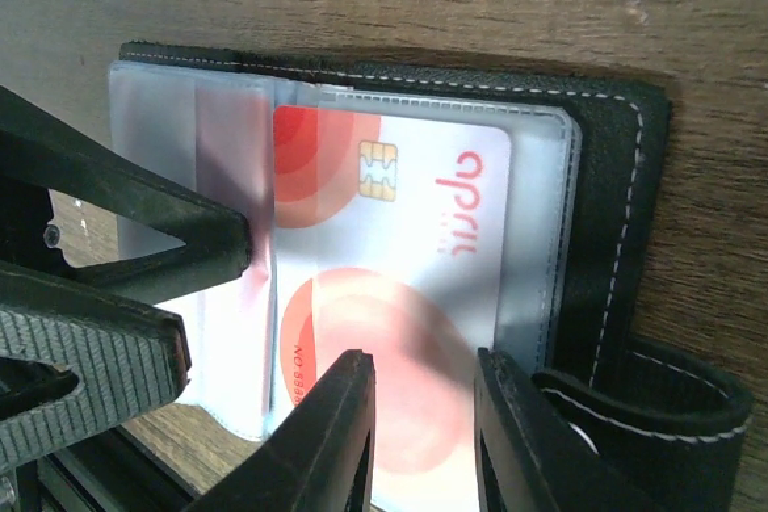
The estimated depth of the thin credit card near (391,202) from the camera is 3.9 inches.
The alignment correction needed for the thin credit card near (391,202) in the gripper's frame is 0.3 inches to the left and 1.1 inches up.
